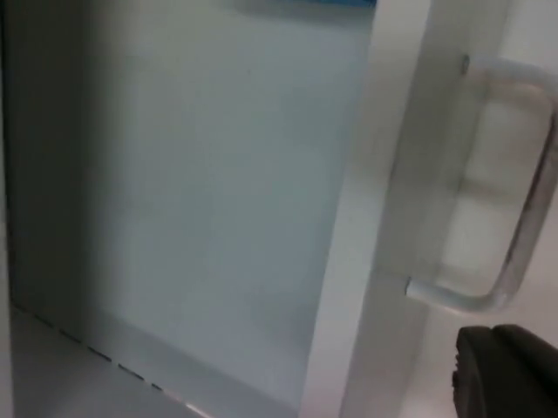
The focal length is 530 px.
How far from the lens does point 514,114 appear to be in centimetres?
17.6

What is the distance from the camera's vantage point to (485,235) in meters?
0.188

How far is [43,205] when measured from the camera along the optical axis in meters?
0.307

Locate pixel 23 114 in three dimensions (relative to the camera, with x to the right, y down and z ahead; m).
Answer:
(-0.144, -0.058, 0.300)

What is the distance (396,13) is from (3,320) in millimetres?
178

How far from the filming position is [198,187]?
0.818 feet

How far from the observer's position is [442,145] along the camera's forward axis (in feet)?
0.517

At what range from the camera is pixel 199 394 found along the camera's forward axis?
281mm

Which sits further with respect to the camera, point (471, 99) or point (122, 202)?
point (122, 202)

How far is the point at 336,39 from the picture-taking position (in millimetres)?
210

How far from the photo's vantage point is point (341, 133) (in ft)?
0.710

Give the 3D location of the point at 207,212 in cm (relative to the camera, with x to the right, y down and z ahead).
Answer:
(-3.5, -0.3, 25.0)

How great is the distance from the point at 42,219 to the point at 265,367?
0.156 meters

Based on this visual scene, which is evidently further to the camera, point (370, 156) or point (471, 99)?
point (471, 99)

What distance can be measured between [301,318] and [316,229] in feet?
0.145

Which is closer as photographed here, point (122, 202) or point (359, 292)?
point (359, 292)

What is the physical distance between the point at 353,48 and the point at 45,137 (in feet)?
0.590

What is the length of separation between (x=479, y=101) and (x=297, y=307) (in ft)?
0.394

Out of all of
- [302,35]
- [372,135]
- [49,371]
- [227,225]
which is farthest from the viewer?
[49,371]

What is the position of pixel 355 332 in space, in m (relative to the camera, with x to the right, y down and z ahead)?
(0.020, 0.031, 0.147)

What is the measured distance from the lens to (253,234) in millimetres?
243

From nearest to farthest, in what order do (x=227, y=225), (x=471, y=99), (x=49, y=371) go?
(x=471, y=99) → (x=227, y=225) → (x=49, y=371)

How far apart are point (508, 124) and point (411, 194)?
5.4cm
